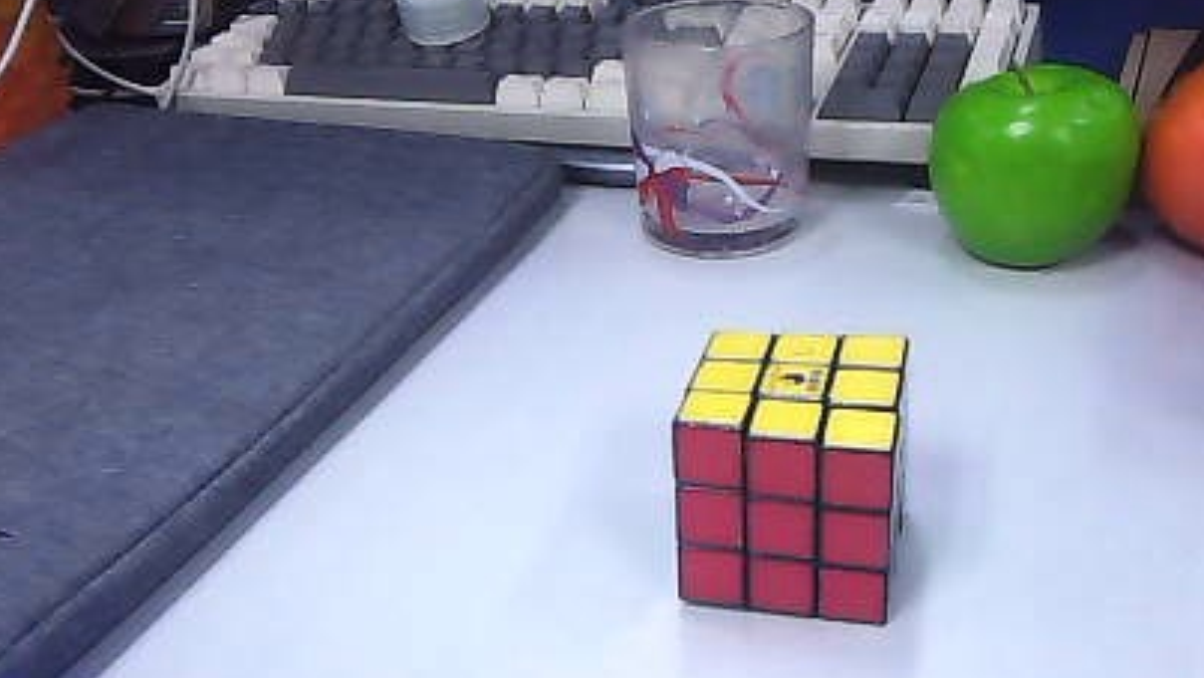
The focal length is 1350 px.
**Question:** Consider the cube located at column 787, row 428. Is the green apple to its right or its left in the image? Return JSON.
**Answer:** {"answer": "right"}

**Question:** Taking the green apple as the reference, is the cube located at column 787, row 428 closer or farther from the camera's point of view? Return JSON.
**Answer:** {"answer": "closer"}

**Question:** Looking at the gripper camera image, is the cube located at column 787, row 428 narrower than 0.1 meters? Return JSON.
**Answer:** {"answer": true}

